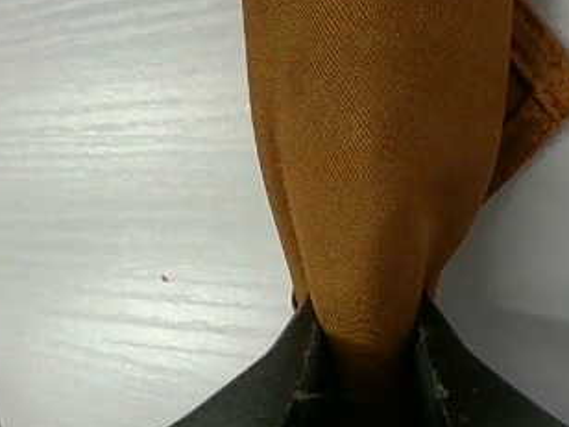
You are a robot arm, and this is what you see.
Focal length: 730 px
- closest between pixel (x=368, y=285) and pixel (x=24, y=311): pixel (x=368, y=285)
- distance camera to the napkin located at (x=375, y=45) (centimetres): 11.0
- more distant: pixel (x=374, y=4) or pixel (x=80, y=195): pixel (x=80, y=195)
- range to pixel (x=154, y=102) (centimetres): 17.4
- estimated depth of pixel (x=268, y=385) (centimetres): 9.9
